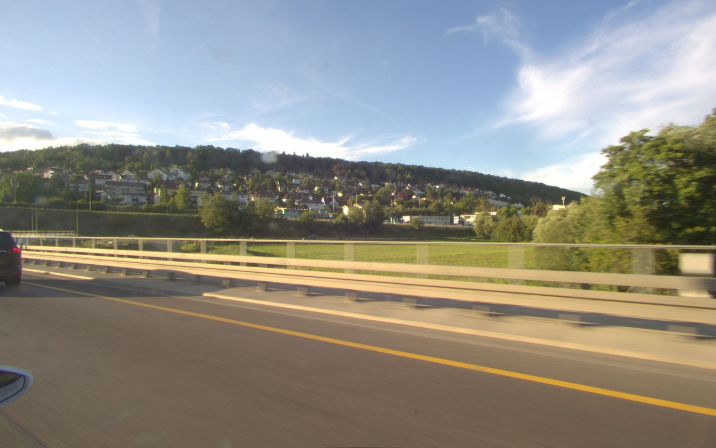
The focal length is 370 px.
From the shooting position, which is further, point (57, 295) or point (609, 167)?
point (609, 167)

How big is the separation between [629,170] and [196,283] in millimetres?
41723

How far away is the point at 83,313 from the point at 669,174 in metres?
44.1

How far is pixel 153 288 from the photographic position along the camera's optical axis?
33.0 ft

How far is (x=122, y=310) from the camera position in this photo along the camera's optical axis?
7214 mm

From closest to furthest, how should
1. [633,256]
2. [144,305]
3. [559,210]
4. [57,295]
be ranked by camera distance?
[144,305]
[57,295]
[633,256]
[559,210]

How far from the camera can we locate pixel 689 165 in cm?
3558

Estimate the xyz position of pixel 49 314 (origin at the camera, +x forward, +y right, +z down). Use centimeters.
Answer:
(689, -581, 150)

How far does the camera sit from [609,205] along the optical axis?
33.7 meters

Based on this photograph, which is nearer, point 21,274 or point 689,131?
point 21,274

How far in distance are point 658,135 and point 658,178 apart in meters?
7.97

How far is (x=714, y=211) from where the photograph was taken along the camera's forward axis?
3322cm

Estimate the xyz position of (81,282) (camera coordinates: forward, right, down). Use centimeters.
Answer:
(1130, -857, 154)

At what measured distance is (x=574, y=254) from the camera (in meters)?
38.4

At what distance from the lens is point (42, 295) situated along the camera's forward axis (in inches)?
354

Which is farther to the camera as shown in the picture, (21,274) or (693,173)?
(693,173)

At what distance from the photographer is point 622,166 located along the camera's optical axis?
1491 inches

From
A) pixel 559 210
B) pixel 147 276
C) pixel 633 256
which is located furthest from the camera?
pixel 559 210

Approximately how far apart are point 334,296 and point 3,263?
8650 millimetres

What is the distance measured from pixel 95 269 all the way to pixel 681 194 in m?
43.8

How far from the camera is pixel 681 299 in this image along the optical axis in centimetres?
472

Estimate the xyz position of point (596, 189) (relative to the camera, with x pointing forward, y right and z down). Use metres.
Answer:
(40.38, 26.24, -4.33)

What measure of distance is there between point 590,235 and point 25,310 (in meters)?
39.1
